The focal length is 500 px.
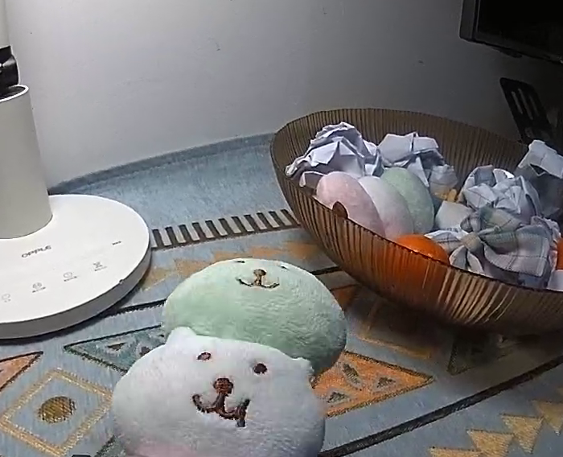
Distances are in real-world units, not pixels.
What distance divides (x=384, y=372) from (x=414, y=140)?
0.211m

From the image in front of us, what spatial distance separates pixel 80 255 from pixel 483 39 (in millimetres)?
358

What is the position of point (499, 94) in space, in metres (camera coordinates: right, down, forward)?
(0.266, -0.173, 0.551)

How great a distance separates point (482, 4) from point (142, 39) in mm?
275

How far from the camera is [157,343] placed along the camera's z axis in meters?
0.255

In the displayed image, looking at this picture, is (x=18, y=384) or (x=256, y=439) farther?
(x=18, y=384)

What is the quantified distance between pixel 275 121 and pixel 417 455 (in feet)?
1.069

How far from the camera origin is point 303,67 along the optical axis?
44.2 centimetres

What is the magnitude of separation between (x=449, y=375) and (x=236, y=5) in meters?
0.324

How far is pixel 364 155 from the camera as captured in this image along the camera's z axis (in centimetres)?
32.6

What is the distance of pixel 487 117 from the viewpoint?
55.9 centimetres

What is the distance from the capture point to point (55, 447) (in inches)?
7.37

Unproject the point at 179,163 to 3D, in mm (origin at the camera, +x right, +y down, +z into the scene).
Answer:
(-88, -59, 430)

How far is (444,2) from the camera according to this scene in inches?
18.45

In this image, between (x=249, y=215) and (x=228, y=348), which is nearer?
(x=228, y=348)

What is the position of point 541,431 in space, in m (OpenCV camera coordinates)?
(0.146, 0.099, 0.226)

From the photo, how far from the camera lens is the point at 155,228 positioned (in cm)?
36.2

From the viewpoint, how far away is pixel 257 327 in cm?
12.7

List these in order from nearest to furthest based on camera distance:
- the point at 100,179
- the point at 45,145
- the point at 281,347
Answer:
the point at 281,347 → the point at 45,145 → the point at 100,179

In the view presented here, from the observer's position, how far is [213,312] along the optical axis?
130mm

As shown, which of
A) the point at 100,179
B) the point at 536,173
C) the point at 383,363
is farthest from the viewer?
the point at 100,179

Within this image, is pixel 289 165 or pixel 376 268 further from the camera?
pixel 289 165

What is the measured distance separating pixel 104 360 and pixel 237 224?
0.166 meters
